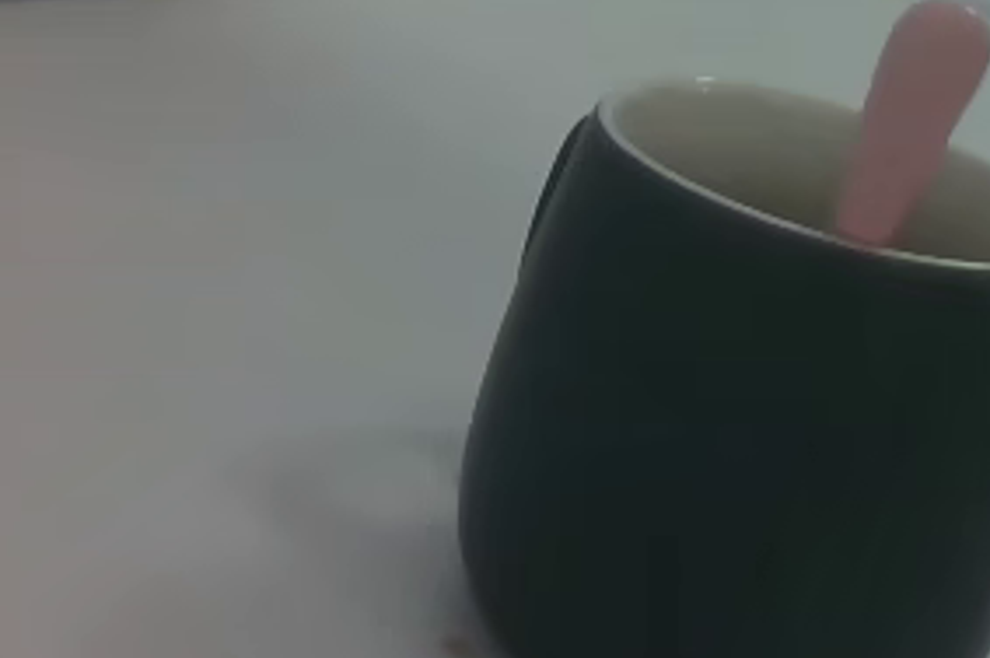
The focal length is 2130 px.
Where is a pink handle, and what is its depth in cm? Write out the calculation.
Pixel: (939, 54)
Endpoints: (866, 102), (944, 140)
Size in the image = sqrt((944 - 866)^2 + (140 - 102)^2) = 87 px
True size ≈ 1.5 cm
Distance from the camera = focal length * true size / size in the image = 2130 * 1.5 / 87 = 36.7 cm
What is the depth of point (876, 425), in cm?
31.1
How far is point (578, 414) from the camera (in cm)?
32.4
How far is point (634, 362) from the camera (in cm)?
31.7
